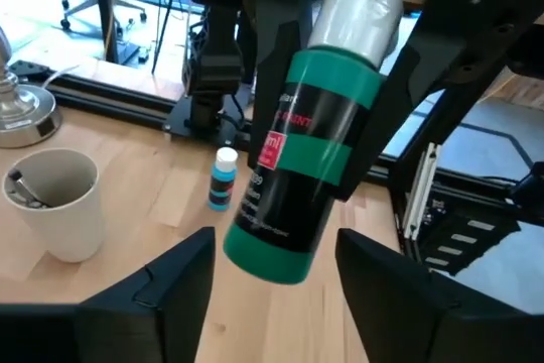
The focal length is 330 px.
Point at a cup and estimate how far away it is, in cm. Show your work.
Pixel: (58, 170)
Edge pixels: (29, 155), (100, 243)
Apparent span = sqrt((100 - 29)^2 + (243 - 155)^2) = 113 px
Real span: about 12.7 cm
Distance from the camera = focal length * real span / apparent span = 330 * 12.7 / 113 = 37.1 cm
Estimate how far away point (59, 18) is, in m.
2.604
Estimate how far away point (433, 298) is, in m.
0.061
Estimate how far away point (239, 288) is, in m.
0.407
